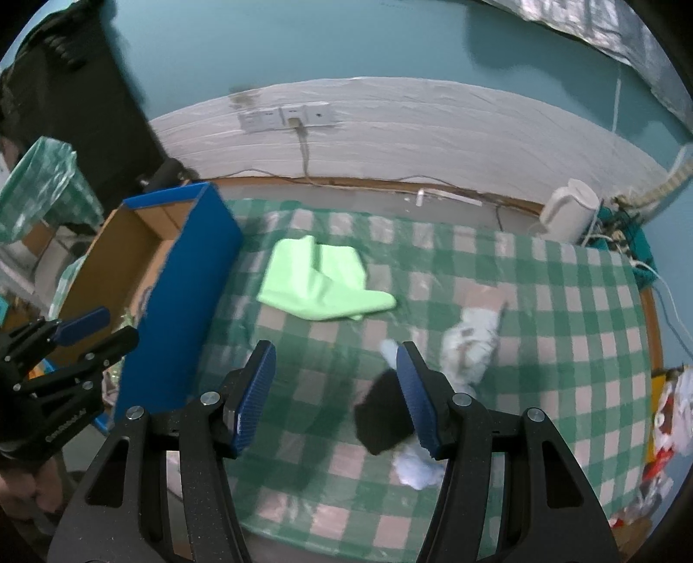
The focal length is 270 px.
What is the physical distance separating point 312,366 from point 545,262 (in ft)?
1.08

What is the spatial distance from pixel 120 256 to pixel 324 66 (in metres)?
0.69

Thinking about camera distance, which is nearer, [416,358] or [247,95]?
[416,358]

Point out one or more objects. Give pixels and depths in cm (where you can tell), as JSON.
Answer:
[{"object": "green checked tablecloth", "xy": [563, 325], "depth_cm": 24.6}, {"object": "blue-sided cardboard box", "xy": [182, 277], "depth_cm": 25.8}, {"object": "green checked bag", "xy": [39, 191]}, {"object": "light green cloth", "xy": [321, 282], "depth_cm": 30.2}, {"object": "white kettle", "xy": [568, 212]}]

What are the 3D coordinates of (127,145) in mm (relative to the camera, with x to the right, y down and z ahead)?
(-865, -564, 759)

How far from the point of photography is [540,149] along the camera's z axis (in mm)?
559

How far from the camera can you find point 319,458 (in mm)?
221

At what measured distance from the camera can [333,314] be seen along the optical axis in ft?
0.93

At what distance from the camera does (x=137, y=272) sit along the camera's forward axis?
0.39m

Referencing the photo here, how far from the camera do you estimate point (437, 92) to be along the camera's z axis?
0.55 m

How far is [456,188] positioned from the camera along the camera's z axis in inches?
32.24

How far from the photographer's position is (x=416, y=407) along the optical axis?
8.4cm

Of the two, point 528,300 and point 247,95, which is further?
point 247,95

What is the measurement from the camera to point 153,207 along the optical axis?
0.35m

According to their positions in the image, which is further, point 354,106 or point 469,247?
point 354,106

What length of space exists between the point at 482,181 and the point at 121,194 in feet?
4.55

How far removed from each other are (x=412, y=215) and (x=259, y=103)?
2.073 ft

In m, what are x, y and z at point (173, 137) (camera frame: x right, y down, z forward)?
(-0.697, -0.622, 0.882)
